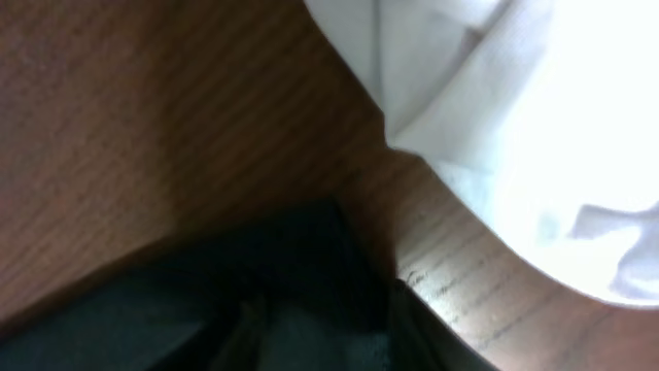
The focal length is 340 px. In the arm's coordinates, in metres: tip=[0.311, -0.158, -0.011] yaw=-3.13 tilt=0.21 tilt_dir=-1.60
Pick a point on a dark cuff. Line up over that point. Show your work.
Dark cuff: at (299, 247)
Where the gripper would land: (325, 301)
Offset right in the image ≈ -0.008 m
Offset up in the image ≈ 0.017 m
Image right, in the arm's axes = (cos(yaw), sin(yaw)) = (cos(-3.13), sin(-3.13)) = (-1.000, -0.012)
Image up, in the arm's axes = (-sin(yaw), cos(yaw)) = (0.012, -1.000)
Move = offset right × image right + offset up × image up = -0.008 × (-1.000, -0.012) + 0.017 × (0.012, -1.000) = (0.008, -0.017) m
Target = tip + move = (0.311, -0.158) + (0.008, -0.017) = (0.319, -0.175) m
Length of the move = √(0.008² + (-0.017)²) = 0.019 m
Already lined up (within 0.02 m)? 0.019 < 0.02, so yes
